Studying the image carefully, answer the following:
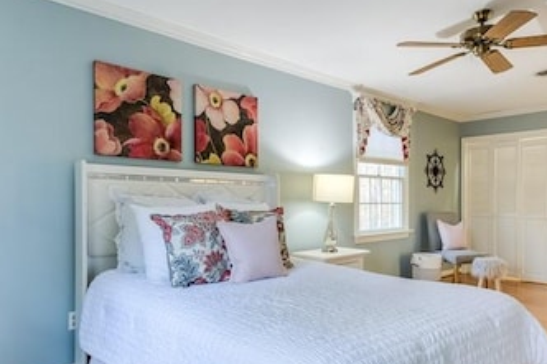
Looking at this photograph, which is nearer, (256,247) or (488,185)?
(256,247)

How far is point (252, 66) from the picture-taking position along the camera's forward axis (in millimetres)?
3664

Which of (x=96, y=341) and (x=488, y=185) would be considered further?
(x=488, y=185)

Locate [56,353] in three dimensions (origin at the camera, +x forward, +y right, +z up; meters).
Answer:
(2.60, -1.33, -1.07)

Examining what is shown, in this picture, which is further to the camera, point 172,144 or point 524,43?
point 172,144

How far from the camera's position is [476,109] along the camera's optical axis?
5656mm

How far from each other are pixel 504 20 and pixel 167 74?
2.23m

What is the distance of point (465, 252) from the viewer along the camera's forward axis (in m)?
4.96

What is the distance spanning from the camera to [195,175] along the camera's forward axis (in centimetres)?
316

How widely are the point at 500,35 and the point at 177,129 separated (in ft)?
7.27

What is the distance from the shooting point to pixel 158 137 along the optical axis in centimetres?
304

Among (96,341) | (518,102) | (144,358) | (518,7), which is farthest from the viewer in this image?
(518,102)

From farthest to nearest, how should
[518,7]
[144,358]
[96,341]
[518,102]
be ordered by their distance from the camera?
1. [518,102]
2. [518,7]
3. [96,341]
4. [144,358]

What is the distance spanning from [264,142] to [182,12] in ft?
4.05

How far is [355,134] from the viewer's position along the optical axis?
15.0 ft

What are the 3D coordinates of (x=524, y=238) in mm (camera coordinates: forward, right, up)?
(5453, 3492, -789)

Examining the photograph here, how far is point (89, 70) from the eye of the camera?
9.23 feet

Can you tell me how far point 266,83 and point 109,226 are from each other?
1.83 meters

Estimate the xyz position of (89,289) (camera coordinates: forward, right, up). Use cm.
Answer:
(249, -107, -64)

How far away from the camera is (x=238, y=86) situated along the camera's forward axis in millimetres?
3539

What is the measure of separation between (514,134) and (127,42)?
16.8 ft

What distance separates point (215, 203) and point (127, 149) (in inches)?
27.7

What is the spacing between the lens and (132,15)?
9.68ft
